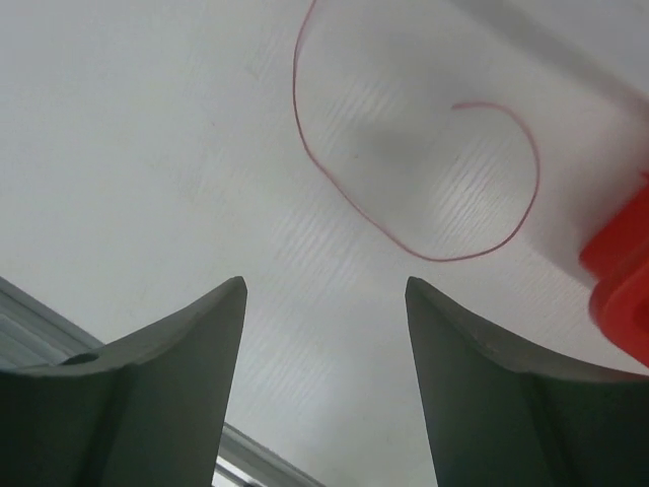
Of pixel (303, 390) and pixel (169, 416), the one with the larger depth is pixel (303, 390).
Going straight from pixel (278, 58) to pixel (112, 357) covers 0.226 metres.
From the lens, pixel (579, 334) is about 0.269 metres away.
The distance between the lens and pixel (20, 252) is 0.336 metres.
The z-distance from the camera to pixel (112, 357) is 0.078 metres.
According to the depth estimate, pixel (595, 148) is 0.235 metres from the camera.
